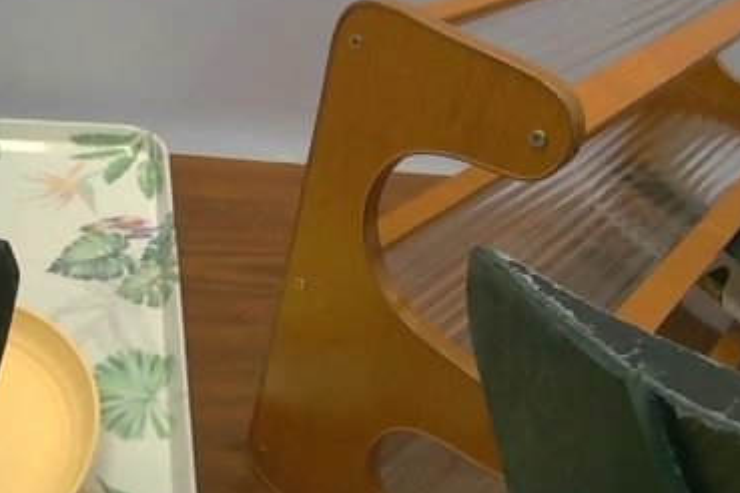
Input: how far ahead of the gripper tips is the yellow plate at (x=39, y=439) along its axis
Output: around 9.0 centimetres
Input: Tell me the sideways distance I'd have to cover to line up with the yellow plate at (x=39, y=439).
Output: left 13.2 centimetres
